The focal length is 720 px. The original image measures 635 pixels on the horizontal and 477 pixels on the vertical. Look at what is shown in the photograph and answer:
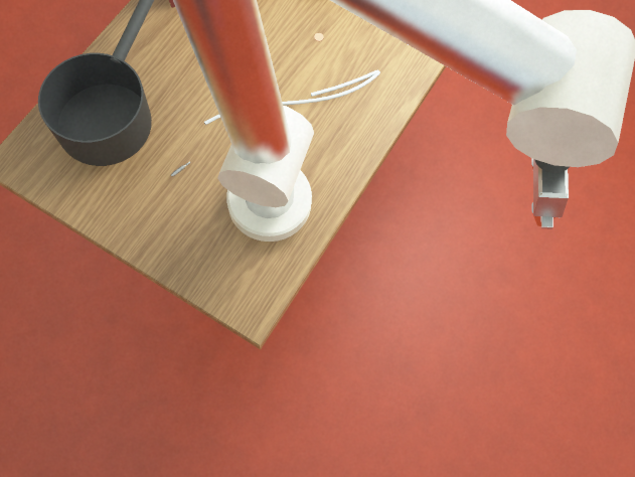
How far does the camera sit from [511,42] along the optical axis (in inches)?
25.94

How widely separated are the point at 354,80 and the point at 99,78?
1.512ft

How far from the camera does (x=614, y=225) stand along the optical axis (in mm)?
1974

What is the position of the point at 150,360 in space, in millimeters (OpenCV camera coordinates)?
(-412, 302, 1808)

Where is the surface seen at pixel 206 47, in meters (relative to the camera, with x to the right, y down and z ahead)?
(-0.118, -0.204, 0.770)

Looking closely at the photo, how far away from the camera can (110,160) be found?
49.09 inches

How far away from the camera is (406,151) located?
6.650 feet

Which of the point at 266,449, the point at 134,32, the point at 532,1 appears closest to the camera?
the point at 134,32

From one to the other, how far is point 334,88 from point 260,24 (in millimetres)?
548

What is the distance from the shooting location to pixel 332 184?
4.156 ft

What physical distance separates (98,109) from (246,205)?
33.5 centimetres

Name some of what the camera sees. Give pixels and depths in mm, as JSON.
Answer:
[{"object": "pot", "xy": [101, 98], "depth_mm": 1302}]

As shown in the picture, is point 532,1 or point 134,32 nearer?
point 134,32

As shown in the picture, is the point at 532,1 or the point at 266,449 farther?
the point at 532,1

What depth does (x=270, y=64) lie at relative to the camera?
85.4 centimetres

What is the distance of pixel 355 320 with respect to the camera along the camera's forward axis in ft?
6.102

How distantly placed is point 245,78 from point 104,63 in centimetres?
52.9

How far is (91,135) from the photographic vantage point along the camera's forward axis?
1277 mm
